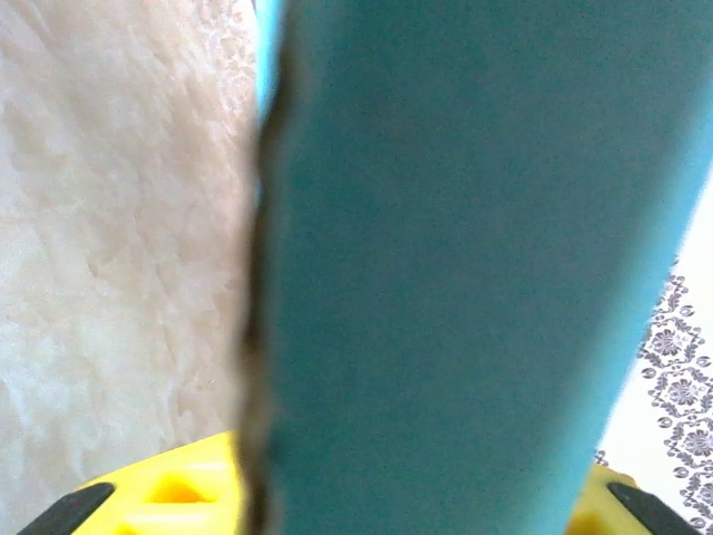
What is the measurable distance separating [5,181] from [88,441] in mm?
118

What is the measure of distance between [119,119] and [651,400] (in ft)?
1.948

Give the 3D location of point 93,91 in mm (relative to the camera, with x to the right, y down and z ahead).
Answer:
(-152, -104, 250)

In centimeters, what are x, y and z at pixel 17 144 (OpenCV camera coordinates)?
(-15.5, -5.8, 19.7)

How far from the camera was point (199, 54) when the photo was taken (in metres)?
0.384

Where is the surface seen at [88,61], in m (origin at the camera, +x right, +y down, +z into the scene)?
(-0.158, -0.124, 0.255)

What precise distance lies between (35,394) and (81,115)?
0.151m

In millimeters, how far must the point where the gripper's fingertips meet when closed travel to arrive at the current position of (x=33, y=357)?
156

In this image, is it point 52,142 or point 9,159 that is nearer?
point 9,159

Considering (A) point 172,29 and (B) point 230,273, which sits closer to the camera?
(B) point 230,273

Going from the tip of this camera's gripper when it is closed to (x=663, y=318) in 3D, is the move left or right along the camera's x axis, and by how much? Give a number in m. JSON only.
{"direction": "right", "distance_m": 0.350}

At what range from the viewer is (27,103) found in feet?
0.684

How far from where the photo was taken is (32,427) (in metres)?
0.168

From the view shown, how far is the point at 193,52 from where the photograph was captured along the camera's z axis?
37.2cm

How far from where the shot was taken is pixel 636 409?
1.669 ft

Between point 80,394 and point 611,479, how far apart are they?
0.204 metres

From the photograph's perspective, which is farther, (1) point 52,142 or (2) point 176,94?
(2) point 176,94

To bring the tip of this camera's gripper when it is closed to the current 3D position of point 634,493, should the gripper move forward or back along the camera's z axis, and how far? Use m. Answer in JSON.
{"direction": "back", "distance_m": 0.033}

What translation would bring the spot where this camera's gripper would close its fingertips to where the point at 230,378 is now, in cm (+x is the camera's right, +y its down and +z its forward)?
(-8.4, 3.5, 19.6)

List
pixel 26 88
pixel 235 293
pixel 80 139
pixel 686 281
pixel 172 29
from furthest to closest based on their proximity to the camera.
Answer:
1. pixel 686 281
2. pixel 172 29
3. pixel 235 293
4. pixel 80 139
5. pixel 26 88

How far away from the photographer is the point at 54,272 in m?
0.195

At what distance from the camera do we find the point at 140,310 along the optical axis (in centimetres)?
23.6

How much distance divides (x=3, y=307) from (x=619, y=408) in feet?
1.918

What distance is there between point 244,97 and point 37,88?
249mm

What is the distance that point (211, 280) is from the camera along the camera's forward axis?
0.302 metres

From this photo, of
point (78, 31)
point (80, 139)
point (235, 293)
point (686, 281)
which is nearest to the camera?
point (80, 139)

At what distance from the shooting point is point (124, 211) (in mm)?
246
